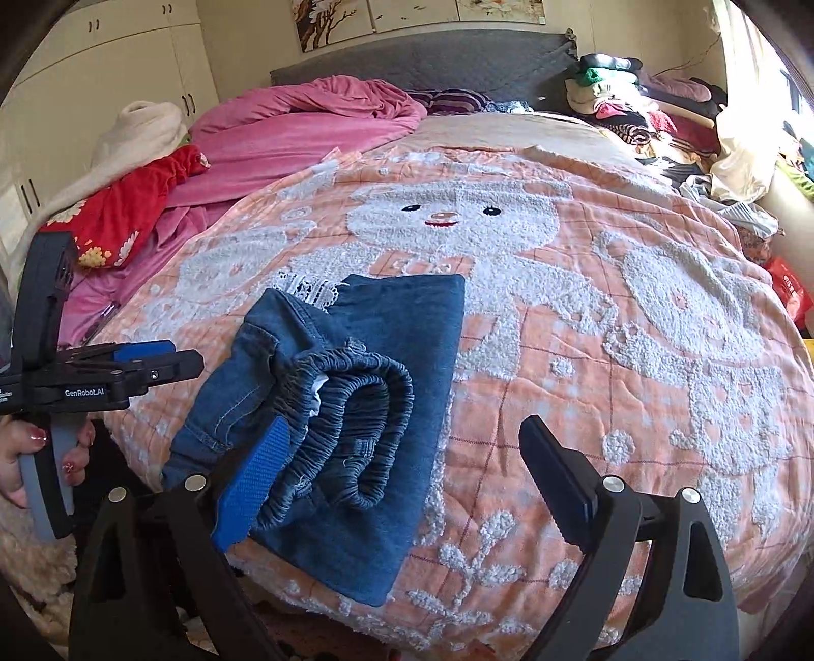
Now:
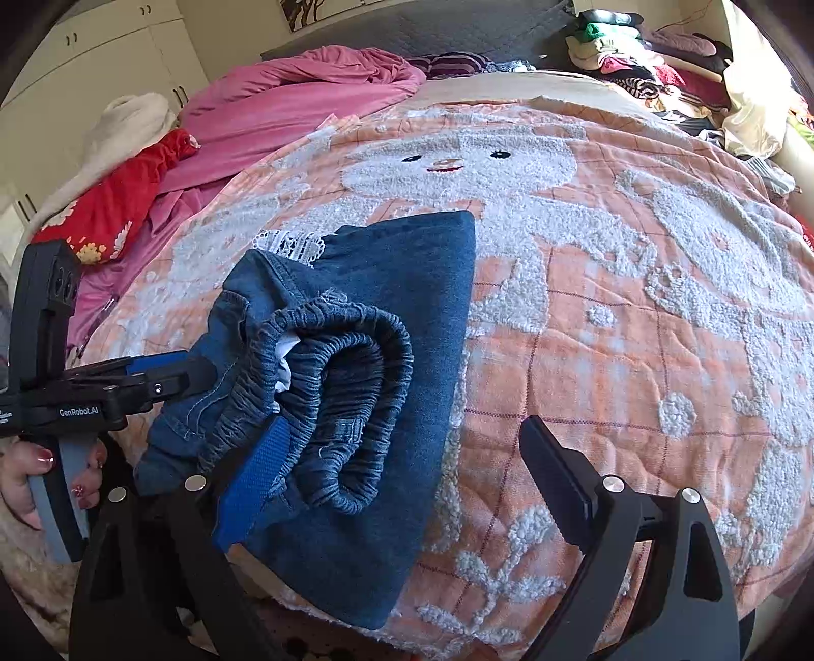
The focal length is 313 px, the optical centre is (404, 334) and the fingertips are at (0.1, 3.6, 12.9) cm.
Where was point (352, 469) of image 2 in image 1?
[364, 477]
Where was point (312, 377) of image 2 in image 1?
[338, 406]
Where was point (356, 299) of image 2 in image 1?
[370, 347]
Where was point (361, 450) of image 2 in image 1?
[373, 463]
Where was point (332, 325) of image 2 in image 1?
[355, 368]
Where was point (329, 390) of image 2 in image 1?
[346, 416]
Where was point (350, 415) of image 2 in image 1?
[365, 437]
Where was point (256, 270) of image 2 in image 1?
[277, 309]
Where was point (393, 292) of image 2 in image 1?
[396, 341]
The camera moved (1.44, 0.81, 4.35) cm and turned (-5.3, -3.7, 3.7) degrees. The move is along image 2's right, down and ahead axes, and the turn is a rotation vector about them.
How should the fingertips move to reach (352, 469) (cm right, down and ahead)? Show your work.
Match in image 1: (364, 477)
Lens distortion: small
Corrected for the turn = (364, 477) rotated by (5.3, 3.7, -3.7) degrees = (393, 444)
Parallax in x = 393 − 352 = 41 px
Pixels from centre = 393 − 404 = -11 px
Depth = (focal length × move right − pixels from centre × move ahead) / parallax = (313 × 1.44 − (-11) × 4.35) / 41 = (450.72 − (-47.85)) / 41 = 498.57 / 41 = 12.2 cm
Right of the camera ≈ -2.2 cm
Down from the camera ≈ 5.7 cm
Offset = (right, down, depth) − fingertips = (-2.2, 5.7, 12.2) − (0.1, 3.6, 12.9) = (-2.3, 2.1, -0.7) cm
Would closing now pinch that exact spot? maybe
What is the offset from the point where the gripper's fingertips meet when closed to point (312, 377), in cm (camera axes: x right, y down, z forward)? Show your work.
Match in image 1: (338, 406)
Lens distortion: small
Corrected for the turn = (338, 406) rotated by (5.3, 3.7, -3.7) degrees = (364, 379)
Parallax in x = 364 − 312 = 52 px
Pixels from centre = 364 − 404 = -40 px
Depth = (focal length × move right − pixels from centre × move ahead) / parallax = (313 × 1.44 − (-40) × 4.35) / 52 = (450.72 − (-174)) / 52 = 624.72 / 52 = 12.0 cm
Right of the camera ≈ -3.7 cm
Down from the camera ≈ 1.7 cm
Offset = (right, down, depth) − fingertips = (-3.7, 1.7, 12.0) − (0.1, 3.6, 12.9) = (-3.8, -1.9, -0.9) cm
Would closing now pinch that exact spot? no
